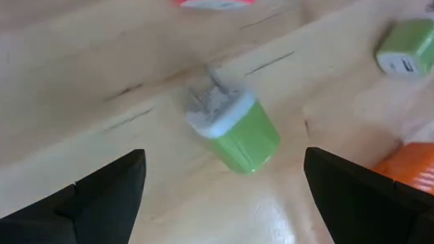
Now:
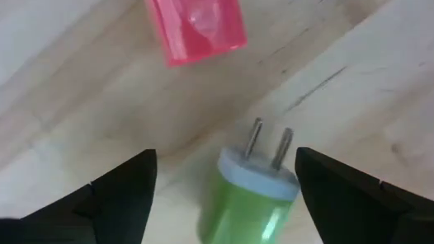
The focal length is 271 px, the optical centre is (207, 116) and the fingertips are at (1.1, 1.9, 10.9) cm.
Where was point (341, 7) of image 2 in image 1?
[299, 8]
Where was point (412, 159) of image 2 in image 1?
[314, 132]
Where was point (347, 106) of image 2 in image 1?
[286, 83]
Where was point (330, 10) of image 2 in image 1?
[293, 7]
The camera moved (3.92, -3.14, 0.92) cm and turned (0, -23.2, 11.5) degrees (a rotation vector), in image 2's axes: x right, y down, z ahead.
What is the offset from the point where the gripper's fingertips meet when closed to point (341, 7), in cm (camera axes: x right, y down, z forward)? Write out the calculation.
Same point in image 1: (299, 8)
Lens distortion: small
Without the rotation = (299, 8) rotated by (0, 23.2, -11.5) degrees = (416, -52)
Parallax in x = 416 - 341 = 75 px
Pixels from centre = 416 - 207 = 209 px
Depth = (focal length · move right - pixels from centre · move ahead) / parallax = (271 · 3.92 - 209 · 0.92) / 75 = (1062.32 - 192.28) / 75 = 870.04 / 75 = 11.6 cm
Right of the camera = (x - centre x) · depth / focal length = (341 - 207) · 11.6 / 271 = 5.7 cm
Down from the camera = (y - centre y) · depth / focal length = (7 - 116) · 11.6 / 271 = -4.7 cm
Offset = (right, down, depth) - fingertips = (5.7, -4.7, 11.6) - (1.1, 1.9, 10.9) = (4.6, -6.6, 0.7) cm
If I closed now, would that point be between the fingertips? no
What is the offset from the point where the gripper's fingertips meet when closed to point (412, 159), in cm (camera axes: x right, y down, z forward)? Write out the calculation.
Same point in image 1: (314, 132)
Lens distortion: small
Without the rotation = (314, 132) rotated by (0, 23.2, -11.5) degrees = (476, 95)
Parallax in x = 476 - 412 = 64 px
Pixels from centre = 476 - 207 = 269 px
Depth = (focal length · move right - pixels from centre · move ahead) / parallax = (271 · 3.92 - 269 · 0.92) / 64 = (1062.32 - 247.48) / 64 = 814.84 / 64 = 12.7 cm
Right of the camera ≈ 9.8 cm
Down from the camera ≈ 2.0 cm
Offset = (right, down, depth) - fingertips = (9.8, 2.0, 12.7) - (1.1, 1.9, 10.9) = (8.7, 0.1, 1.8) cm
If I closed now, would that point be between the fingertips? no
